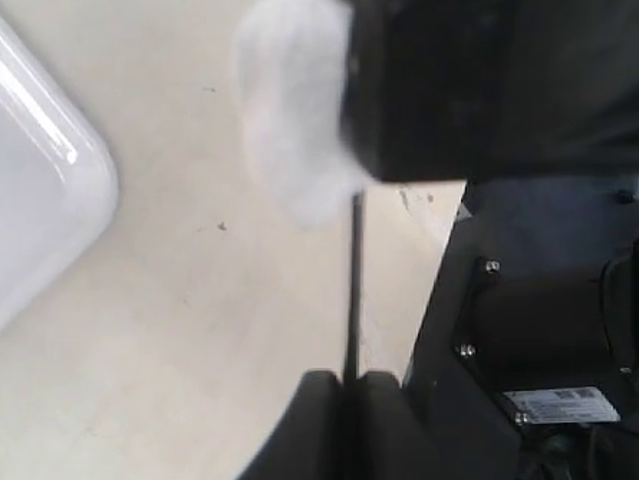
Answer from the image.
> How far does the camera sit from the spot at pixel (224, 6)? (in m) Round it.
0.39 metres
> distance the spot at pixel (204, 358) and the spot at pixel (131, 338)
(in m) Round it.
0.04 metres
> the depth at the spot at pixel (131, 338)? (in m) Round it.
0.30 metres
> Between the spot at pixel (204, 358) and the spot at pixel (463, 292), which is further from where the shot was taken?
the spot at pixel (463, 292)
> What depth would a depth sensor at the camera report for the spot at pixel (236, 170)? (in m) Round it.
0.37 metres
